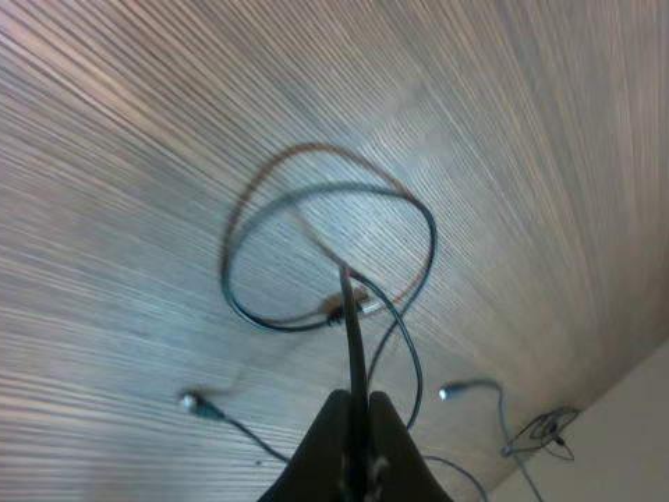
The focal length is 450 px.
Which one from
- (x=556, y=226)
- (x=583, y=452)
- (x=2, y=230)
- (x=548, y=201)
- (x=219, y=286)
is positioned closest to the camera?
(x=2, y=230)

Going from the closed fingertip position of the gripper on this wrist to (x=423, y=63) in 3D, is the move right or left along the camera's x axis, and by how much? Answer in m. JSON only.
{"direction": "right", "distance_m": 0.036}

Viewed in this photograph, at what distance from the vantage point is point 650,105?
31.3 cm

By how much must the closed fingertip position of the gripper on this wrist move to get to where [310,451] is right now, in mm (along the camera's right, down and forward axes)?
(-9, -5, -29)

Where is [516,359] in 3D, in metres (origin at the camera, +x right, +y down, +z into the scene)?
(0.209, 0.124, 0.506)

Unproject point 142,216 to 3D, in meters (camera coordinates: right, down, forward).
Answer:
(-0.078, -0.014, 0.189)

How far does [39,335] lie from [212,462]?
178 millimetres

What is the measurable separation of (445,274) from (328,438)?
0.266 metres

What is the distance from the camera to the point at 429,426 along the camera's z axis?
502 millimetres

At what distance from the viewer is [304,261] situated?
248mm

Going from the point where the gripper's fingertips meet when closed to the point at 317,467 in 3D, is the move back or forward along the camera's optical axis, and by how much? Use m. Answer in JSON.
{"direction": "back", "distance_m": 0.033}

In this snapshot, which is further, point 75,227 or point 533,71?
point 533,71

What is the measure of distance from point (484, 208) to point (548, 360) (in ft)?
1.205

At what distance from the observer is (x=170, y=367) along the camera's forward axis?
0.251 meters

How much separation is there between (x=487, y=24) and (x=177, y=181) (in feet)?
0.517

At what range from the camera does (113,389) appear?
0.242 metres

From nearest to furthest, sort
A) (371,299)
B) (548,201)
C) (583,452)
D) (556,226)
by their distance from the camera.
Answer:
(371,299), (548,201), (556,226), (583,452)

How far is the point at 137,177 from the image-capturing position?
0.179 metres

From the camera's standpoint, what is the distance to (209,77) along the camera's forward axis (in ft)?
0.551

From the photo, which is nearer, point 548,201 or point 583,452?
point 548,201

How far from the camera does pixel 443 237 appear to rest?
0.294 metres

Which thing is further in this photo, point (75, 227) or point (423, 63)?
point (423, 63)

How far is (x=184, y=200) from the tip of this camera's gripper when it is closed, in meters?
0.132

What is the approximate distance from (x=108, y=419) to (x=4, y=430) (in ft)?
0.148

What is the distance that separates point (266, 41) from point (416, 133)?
92mm

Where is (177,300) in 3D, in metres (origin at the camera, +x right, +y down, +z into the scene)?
(-0.076, 0.024, 0.224)

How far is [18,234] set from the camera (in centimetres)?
17.2
